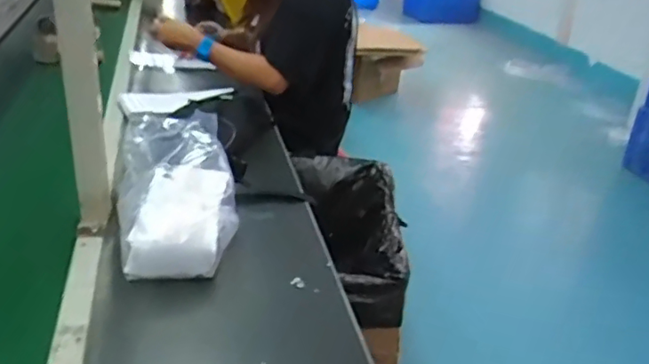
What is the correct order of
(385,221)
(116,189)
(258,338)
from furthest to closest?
(385,221), (116,189), (258,338)

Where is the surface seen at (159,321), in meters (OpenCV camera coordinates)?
(-0.200, 0.170, 0.724)

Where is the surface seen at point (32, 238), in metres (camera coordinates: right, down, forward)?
(-0.387, 0.075, 0.790)

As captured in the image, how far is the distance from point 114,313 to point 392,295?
1.650 feet

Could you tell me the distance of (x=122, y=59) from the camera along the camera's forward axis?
143.5 centimetres

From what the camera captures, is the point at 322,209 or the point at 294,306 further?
the point at 322,209

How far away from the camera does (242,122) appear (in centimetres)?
113.7

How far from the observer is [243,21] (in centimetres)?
150.1

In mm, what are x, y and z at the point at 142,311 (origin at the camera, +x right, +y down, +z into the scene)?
(-220, 157, 722)

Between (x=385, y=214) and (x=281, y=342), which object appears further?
(x=385, y=214)

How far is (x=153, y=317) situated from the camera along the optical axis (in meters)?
0.72

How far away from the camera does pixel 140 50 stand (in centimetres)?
149.2

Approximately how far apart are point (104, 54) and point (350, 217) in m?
0.70

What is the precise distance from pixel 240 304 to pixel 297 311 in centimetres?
7.4

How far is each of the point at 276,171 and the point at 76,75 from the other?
398mm

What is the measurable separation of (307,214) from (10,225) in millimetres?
415

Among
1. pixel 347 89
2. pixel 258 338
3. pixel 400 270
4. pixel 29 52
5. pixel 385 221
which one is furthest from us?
pixel 347 89

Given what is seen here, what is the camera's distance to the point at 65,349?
0.62 meters

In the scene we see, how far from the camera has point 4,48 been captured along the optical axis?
137.6cm

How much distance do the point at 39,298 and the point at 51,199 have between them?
0.15 metres

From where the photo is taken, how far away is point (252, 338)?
29.58 inches

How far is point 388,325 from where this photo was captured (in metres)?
1.08

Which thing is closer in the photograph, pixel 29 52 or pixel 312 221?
pixel 312 221
